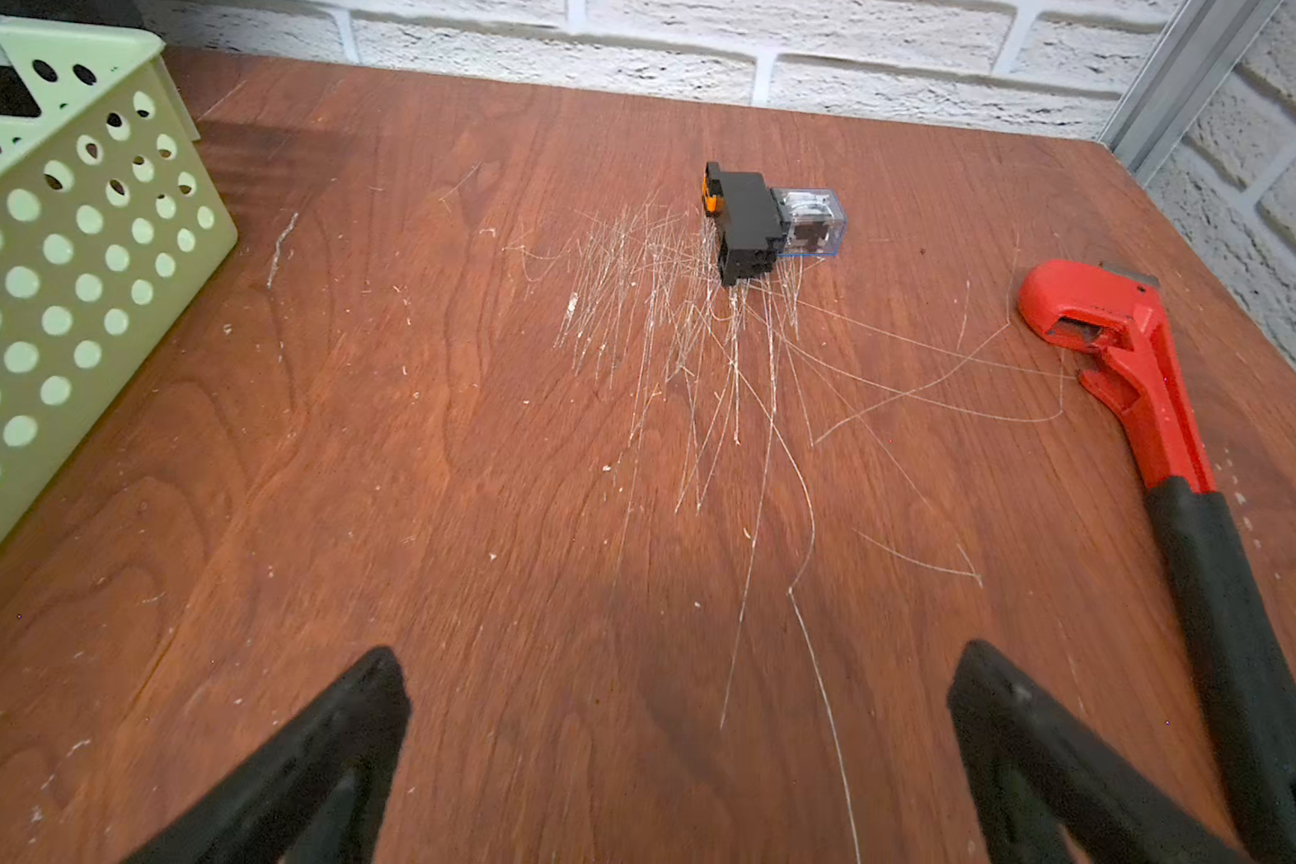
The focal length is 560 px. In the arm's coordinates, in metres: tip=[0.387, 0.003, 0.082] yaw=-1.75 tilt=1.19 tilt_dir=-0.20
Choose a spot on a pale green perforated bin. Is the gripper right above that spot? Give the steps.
Pale green perforated bin: pixel (73, 223)
Going straight down, the gripper lands at: (680, 758)
Offset right in the picture ≈ -0.214 m
Offset up in the picture ≈ 0.135 m
Picture right, in the arm's axes = (cos(yaw), sin(yaw)) = (cos(-1.75), sin(-1.75)) = (-0.178, -0.984)
Picture up, in the arm's axes = (-sin(yaw), cos(yaw)) = (0.984, -0.178)
Move = offset right * picture right + offset up * picture up = -0.214 * (-0.178, -0.984) + 0.135 * (0.984, -0.178) = (0.171, 0.187) m
Target = tip + move = (0.387, 0.003) + (0.171, 0.187) = (0.558, 0.190) m
Distance to move = sqrt(0.171^2 + 0.187^2) = 0.253 m
Lined up (within 0.02 m)? 0.253 >= 0.02, so no
